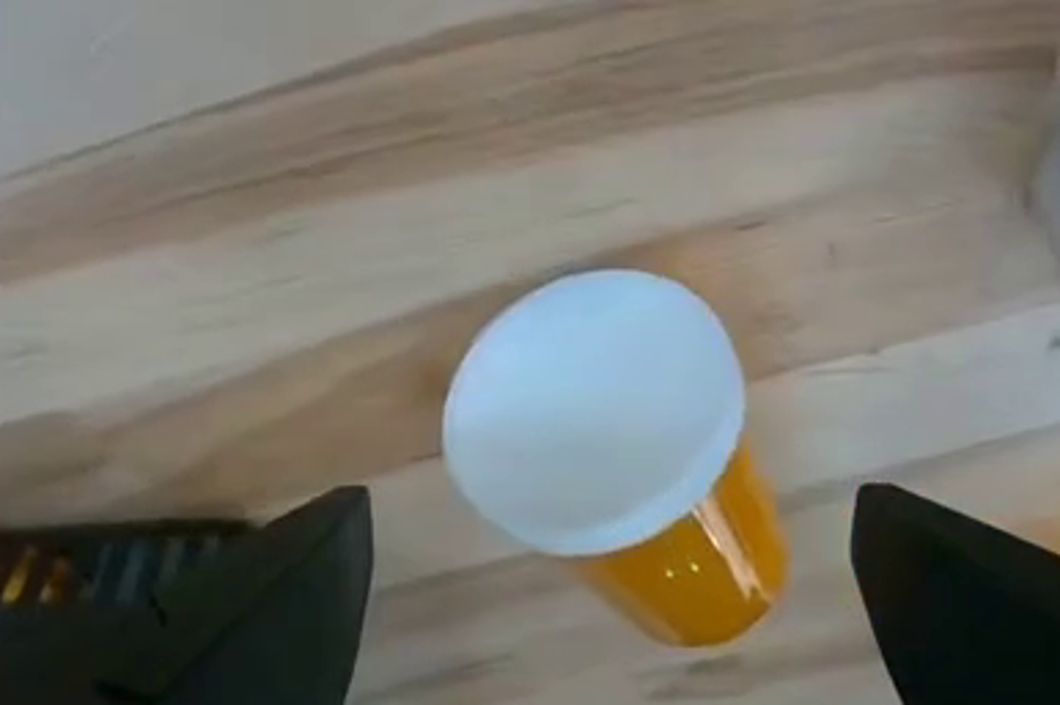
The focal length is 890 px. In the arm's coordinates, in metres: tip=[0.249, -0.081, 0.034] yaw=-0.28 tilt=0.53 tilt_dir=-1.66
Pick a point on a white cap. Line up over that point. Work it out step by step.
White cap: at (591, 412)
Spot straight below the gripper: (587, 345)
Offset right in the picture: about 0.000 m
Offset up in the picture: about -0.006 m
Picture right, in the arm's axes = (cos(yaw), sin(yaw)) = (cos(-0.28), sin(-0.28)) = (0.961, -0.276)
Picture up, in the arm's axes = (-sin(yaw), cos(yaw)) = (0.276, 0.961)
Move = offset right * picture right + offset up * picture up = 0.000 * (0.961, -0.276) + (-0.006) * (0.276, 0.961) = (-0.002, -0.006) m
Target = tip + move = (0.249, -0.081) + (-0.002, -0.006) = (0.247, -0.087) m
Distance to move = sqrt((-0.002)^2 + (-0.006)^2) = 0.006 m
Lined up already (within 0.02 m)? 0.006 < 0.02, so yes
